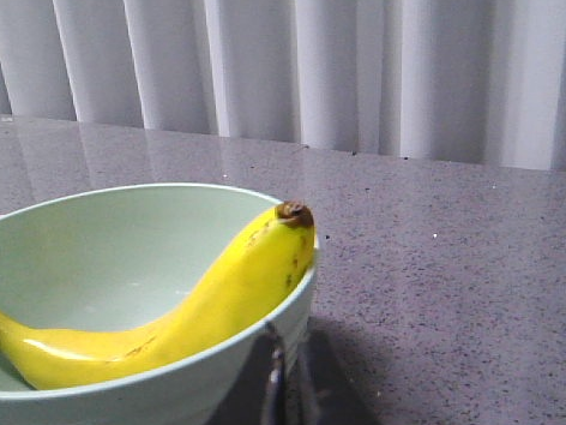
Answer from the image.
Q: Find the distance between the spot at pixel (212, 301) and the camera. Don't use digits.
A: Two hundred fifty-eight millimetres.
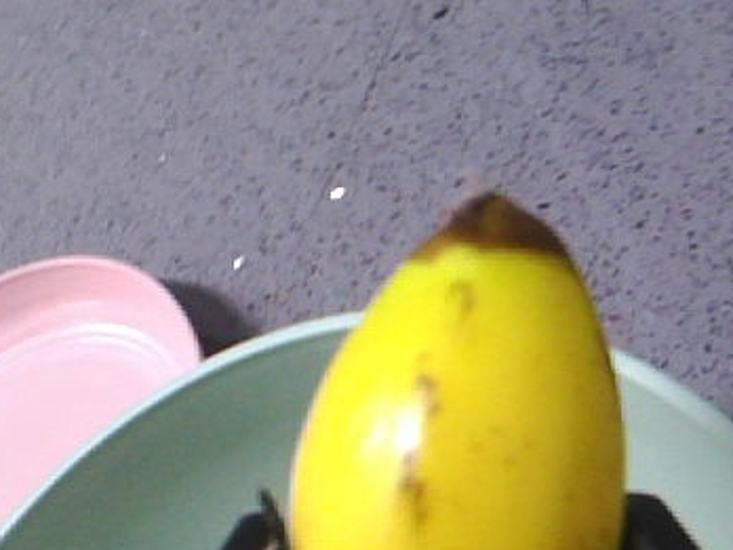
Q: Find the distance between the spot at pixel (609, 45) and the camera. Don't use digits.
A: Three hundred fifty-three millimetres.
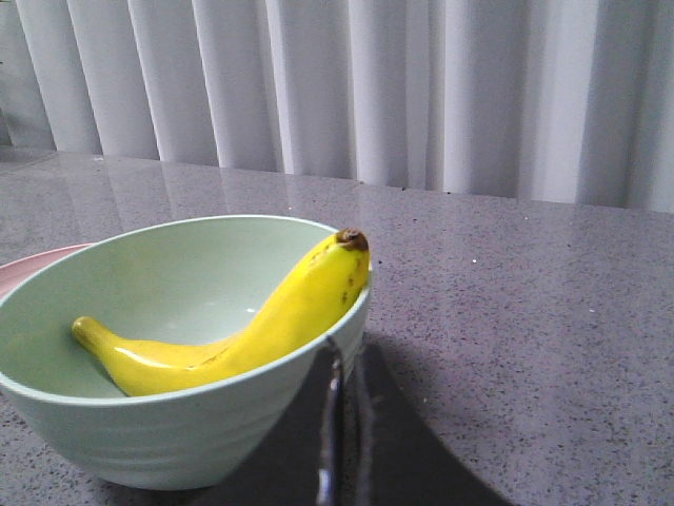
Q: Find the distance between the spot at pixel (145, 153) and the camera. Don't use digits.
A: One thousand eight millimetres.
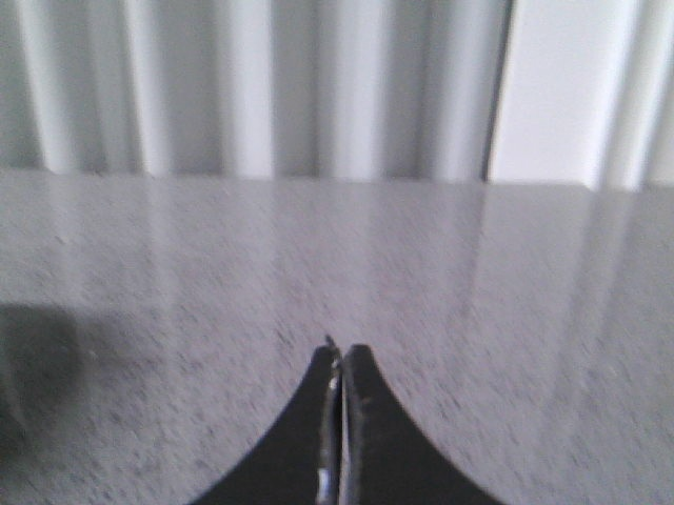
Q: Find the distance between the spot at pixel (82, 115) and the camera. Don't use digits.
A: Six hundred sixty-six millimetres.
